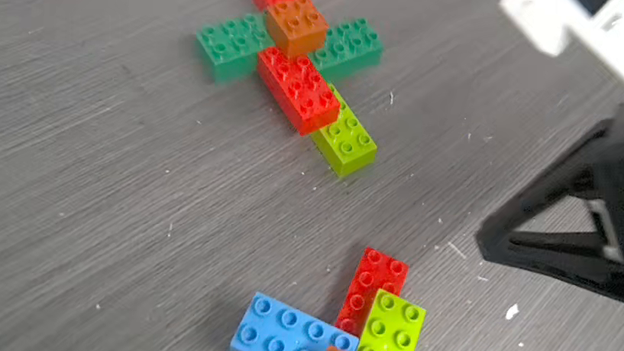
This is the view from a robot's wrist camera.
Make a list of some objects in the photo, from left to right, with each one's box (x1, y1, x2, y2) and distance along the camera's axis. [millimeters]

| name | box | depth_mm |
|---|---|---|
| lime green toy brick | [197, 15, 273, 83] | 373 |
| red toy brick | [257, 47, 340, 135] | 364 |
| lime green toy brick | [309, 18, 383, 83] | 405 |
| lime green toy brick | [313, 88, 377, 178] | 375 |
| red toy brick | [335, 248, 408, 336] | 335 |

